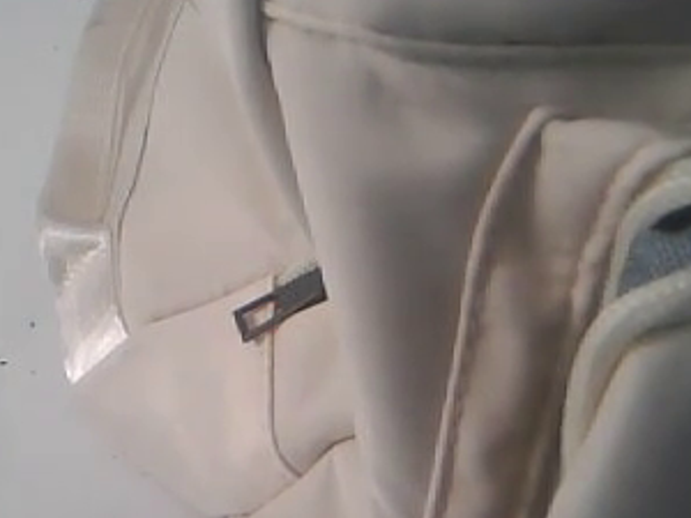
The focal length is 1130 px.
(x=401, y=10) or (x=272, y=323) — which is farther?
(x=272, y=323)

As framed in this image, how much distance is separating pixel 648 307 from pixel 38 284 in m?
0.232

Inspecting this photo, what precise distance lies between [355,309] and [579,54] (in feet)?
0.143

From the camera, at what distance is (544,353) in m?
0.152

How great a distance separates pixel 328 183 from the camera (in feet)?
0.496

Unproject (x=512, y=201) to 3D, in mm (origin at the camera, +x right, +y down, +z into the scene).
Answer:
(21, -7, 146)

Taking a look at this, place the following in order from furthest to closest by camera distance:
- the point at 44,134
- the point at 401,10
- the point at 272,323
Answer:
the point at 44,134
the point at 272,323
the point at 401,10

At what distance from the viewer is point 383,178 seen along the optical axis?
0.484 ft

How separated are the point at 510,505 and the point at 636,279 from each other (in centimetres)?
4.1

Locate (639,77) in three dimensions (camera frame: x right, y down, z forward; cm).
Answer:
(3.4, -2.1, 14.0)

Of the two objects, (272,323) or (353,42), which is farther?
(272,323)

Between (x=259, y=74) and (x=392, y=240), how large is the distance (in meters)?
0.029

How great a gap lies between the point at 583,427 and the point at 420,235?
3.1cm

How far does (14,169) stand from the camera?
0.369m

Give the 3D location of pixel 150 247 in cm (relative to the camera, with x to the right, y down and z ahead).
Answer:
(-4.8, -0.3, 27.7)

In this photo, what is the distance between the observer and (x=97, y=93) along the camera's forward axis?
12.46 inches

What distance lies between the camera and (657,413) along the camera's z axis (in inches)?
5.37

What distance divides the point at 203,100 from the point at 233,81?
130 millimetres

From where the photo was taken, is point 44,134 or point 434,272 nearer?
point 434,272

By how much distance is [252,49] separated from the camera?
0.152 m

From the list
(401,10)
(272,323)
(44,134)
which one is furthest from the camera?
(44,134)

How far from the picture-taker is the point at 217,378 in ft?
0.785

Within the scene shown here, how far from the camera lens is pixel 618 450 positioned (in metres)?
0.139
